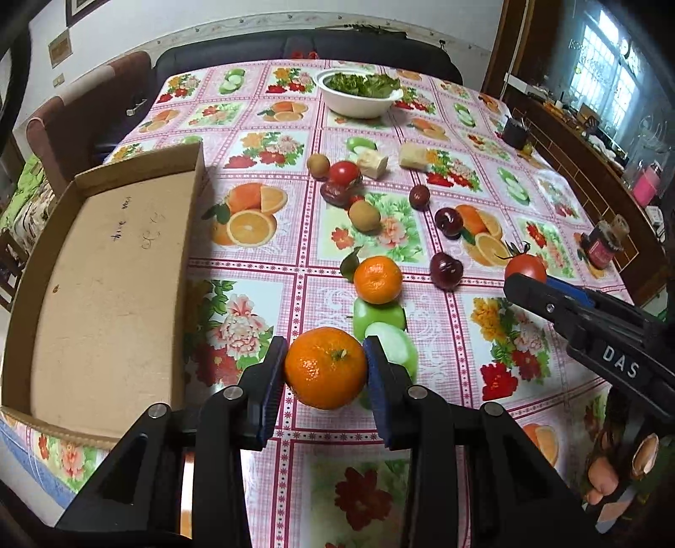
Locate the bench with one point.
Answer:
(295, 48)

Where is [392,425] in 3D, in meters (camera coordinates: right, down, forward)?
(0.020, 0.045, 0.068)

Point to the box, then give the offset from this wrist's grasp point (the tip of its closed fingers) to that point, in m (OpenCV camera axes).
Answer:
(105,269), offset (-0.203, -0.041, 0.048)

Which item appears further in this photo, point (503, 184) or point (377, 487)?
point (503, 184)

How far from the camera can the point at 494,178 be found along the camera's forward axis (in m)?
0.308

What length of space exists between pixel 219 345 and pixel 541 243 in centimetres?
37.1

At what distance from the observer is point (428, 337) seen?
0.578ft

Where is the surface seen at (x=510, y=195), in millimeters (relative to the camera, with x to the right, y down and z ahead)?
(268, -117, 292)

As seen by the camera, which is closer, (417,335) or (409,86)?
(417,335)

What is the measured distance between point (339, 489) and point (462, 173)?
0.376 meters

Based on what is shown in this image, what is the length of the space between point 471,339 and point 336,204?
6.69 inches

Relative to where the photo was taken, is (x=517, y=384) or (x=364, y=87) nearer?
(x=517, y=384)

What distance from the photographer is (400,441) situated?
0.065 meters

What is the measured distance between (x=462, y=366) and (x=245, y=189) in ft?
0.844

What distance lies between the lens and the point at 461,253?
22.4 centimetres

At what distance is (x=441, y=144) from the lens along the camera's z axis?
33.8 cm

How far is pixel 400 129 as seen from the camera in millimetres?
349

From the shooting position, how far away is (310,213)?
0.237 meters

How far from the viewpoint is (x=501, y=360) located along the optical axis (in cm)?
16.4
